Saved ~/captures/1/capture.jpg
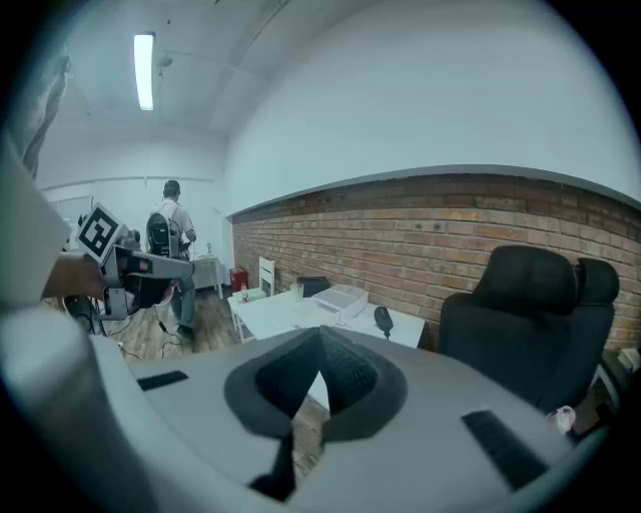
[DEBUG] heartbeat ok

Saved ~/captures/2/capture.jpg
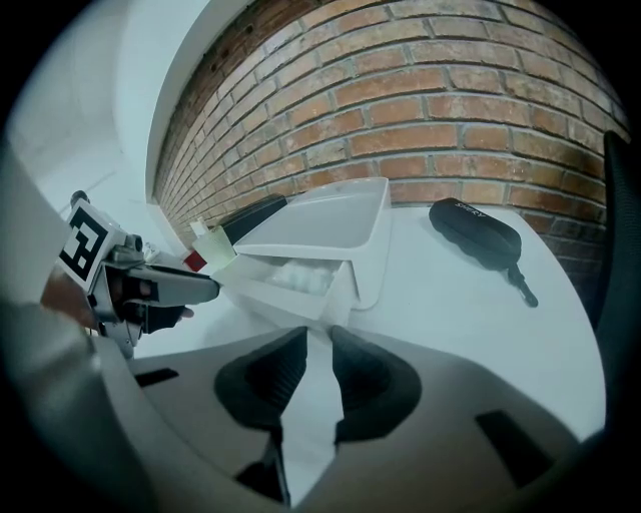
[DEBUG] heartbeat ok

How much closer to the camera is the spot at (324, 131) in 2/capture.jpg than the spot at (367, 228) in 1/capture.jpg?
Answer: 0.51 meters.
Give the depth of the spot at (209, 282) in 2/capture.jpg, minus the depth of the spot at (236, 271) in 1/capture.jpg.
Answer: -2.05 meters.
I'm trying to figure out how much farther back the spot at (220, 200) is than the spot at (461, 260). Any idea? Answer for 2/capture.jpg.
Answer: About 0.49 meters.
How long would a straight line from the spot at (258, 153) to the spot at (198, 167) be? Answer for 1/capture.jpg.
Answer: About 1.83 meters.
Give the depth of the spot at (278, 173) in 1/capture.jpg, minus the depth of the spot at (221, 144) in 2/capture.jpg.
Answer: 0.67 meters.
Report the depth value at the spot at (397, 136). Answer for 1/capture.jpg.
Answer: About 0.50 meters.
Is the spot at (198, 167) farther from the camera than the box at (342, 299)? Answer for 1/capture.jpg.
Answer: Yes.
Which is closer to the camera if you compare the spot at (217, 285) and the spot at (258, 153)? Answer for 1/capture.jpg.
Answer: The spot at (258, 153).
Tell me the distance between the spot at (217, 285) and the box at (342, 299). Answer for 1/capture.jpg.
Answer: About 2.64 meters.
